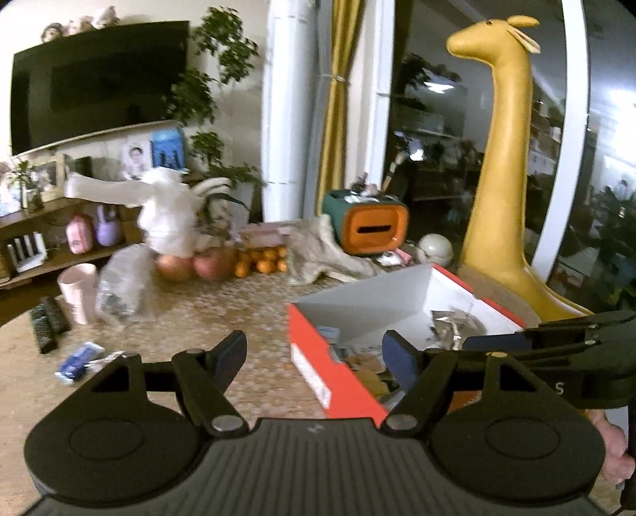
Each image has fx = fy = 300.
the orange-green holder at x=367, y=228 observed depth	27 inches
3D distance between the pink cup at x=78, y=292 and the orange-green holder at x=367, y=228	25 inches
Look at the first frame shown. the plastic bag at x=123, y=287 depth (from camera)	18 inches
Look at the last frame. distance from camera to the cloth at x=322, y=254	27 inches
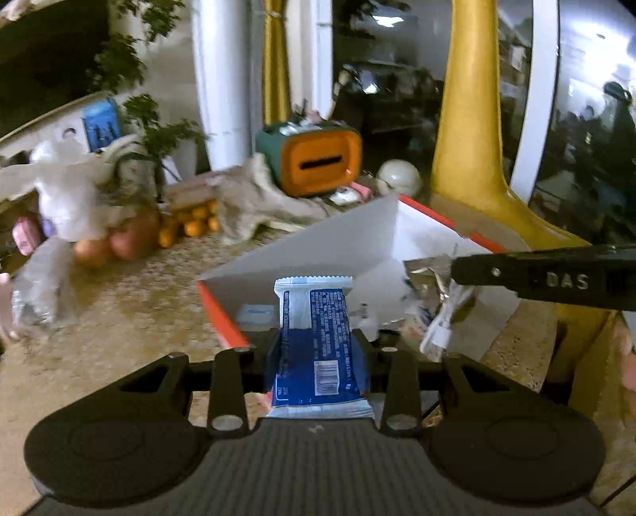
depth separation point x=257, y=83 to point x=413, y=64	40 inches
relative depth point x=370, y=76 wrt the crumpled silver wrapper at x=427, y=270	80 inches
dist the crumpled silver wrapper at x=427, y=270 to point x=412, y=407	10 inches
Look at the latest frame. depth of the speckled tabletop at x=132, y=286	16 inches
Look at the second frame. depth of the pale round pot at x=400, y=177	21 inches
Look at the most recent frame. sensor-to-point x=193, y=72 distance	55 inches
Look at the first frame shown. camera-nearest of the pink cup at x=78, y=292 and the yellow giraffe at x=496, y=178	the pink cup
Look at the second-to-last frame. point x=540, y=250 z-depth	38 inches
